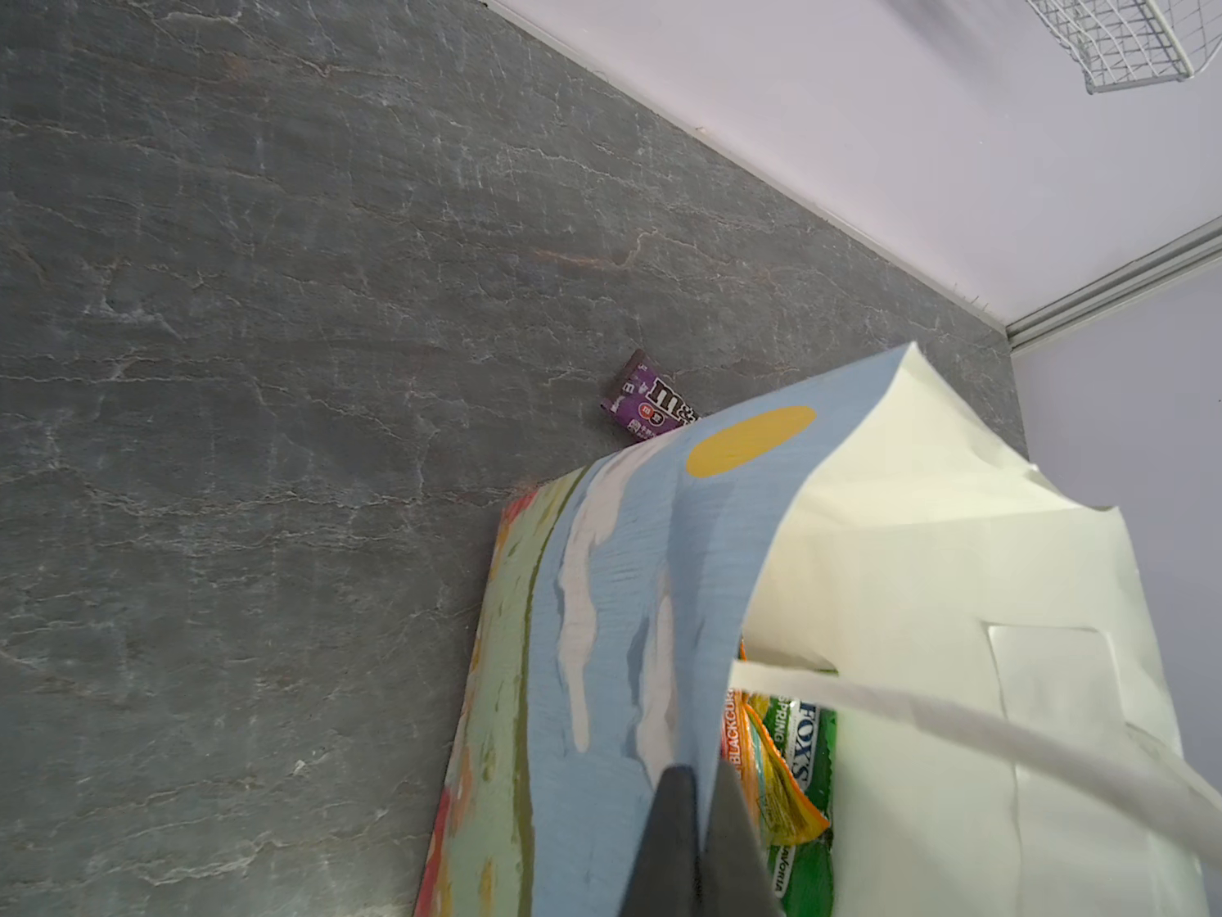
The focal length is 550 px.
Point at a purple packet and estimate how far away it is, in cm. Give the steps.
Location: (640, 400)
Edge pixels: (618, 423), (668, 382)
Span in the image = √((668 - 618)² + (423 - 382)²) = 65 px
Physical span ≈ 4.7 cm
Distance from the camera = focal length × physical span / span in the image = 550 × 4.7 / 65 = 39.8 cm
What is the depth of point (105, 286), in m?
0.262
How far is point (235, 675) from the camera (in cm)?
25.3
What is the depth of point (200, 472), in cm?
26.4
